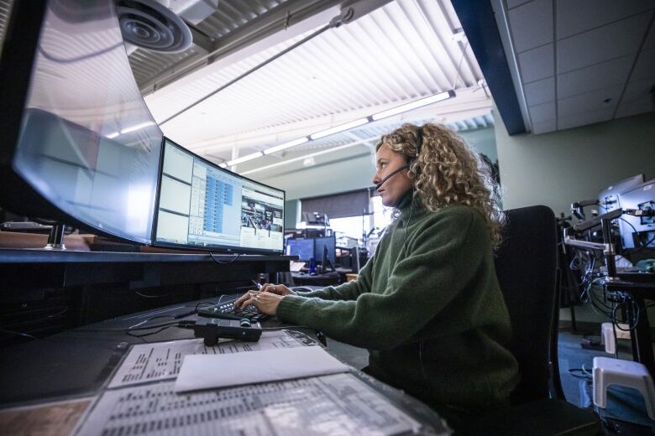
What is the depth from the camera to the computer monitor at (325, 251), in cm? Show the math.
Edges: (333, 235), (333, 265)
Physical size across the line of sight ≈ 34.2 cm
Size in the image = 265 - 235 = 30 px
Focal length ≈ 290 px
Depth = focal length * physical size / size in the image = 290 * 34.2 / 30 = 330.6 cm
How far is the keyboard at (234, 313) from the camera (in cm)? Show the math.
Edges: (197, 311), (267, 317)
Physical size across the line of sight ≈ 19.8 cm
Size in the image = sqrt((267 - 197)^2 + (317 - 311)^2) = 70 px
Depth = focal length * physical size / size in the image = 290 * 19.8 / 70 = 82.0 cm
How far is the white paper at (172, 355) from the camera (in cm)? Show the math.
Edges: (113, 375), (318, 342)
Physical size across the line of sight ≈ 37.4 cm
Size in the image = sqrt((318 - 113)^2 + (375 - 342)^2) = 208 px
Depth = focal length * physical size / size in the image = 290 * 37.4 / 208 = 52.1 cm
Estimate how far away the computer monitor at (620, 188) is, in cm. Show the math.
Edges: (598, 204), (645, 181)
Physical size across the line of sight ≈ 35.8 cm
Size in the image = sqrt((645 - 598)^2 + (204 - 181)^2) = 52 px
Depth = focal length * physical size / size in the image = 290 * 35.8 / 52 = 199.7 cm
